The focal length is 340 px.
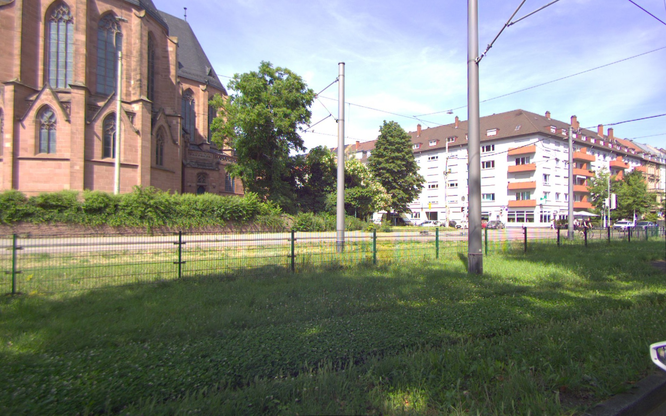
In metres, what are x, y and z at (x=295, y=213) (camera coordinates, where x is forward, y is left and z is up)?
(38.24, 4.54, -0.35)

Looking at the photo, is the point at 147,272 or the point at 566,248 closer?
the point at 147,272

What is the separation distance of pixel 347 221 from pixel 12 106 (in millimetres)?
30689

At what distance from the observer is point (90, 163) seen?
93.9ft

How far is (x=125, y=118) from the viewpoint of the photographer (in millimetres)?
30445

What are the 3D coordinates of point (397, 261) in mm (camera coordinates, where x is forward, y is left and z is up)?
(9957, -1803, -1423)

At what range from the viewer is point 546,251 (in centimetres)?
1295

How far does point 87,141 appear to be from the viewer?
28.5 meters

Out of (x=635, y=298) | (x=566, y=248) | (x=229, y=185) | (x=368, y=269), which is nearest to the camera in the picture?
(x=635, y=298)

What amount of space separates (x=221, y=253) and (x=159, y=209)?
53.6 ft

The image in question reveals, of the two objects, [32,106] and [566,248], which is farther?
[32,106]

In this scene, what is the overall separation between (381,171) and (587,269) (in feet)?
149

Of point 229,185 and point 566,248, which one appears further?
point 229,185

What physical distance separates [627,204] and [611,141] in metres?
27.5

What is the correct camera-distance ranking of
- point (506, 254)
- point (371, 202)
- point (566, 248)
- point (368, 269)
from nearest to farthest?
1. point (368, 269)
2. point (506, 254)
3. point (566, 248)
4. point (371, 202)

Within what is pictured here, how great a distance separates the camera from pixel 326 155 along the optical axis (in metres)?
39.5

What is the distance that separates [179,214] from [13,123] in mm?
15001

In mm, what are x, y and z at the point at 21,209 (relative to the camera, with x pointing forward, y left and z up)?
(21986, 20237, 71)

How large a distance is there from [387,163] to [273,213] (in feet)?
83.7

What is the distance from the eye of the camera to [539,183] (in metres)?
57.1

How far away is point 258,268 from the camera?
29.9 ft

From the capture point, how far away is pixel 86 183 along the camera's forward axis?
28438 millimetres

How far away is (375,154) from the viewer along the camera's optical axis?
53791 millimetres
